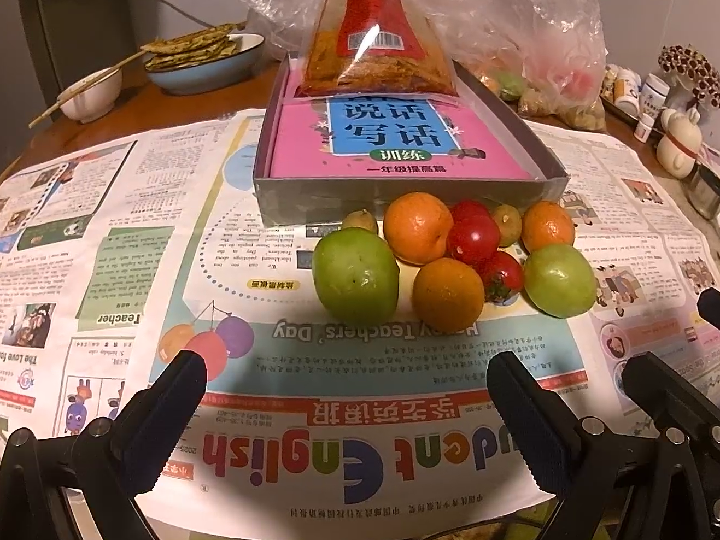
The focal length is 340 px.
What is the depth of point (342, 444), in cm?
13.4
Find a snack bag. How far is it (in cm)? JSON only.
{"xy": [370, 43], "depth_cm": 30.6}
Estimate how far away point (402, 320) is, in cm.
17.9
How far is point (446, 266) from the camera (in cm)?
16.5
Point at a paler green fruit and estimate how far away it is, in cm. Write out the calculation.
Position in the image: (355, 270)
Endpoints: (355, 227), (355, 324)
Span in pixels = 324 - 227 = 97 px
Actual span ≈ 4.9 cm
Depth = focal length * actual span / span in pixels = 340 * 4.9 / 97 = 17.2 cm
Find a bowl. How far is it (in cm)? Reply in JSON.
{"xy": [218, 73], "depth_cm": 36.7}
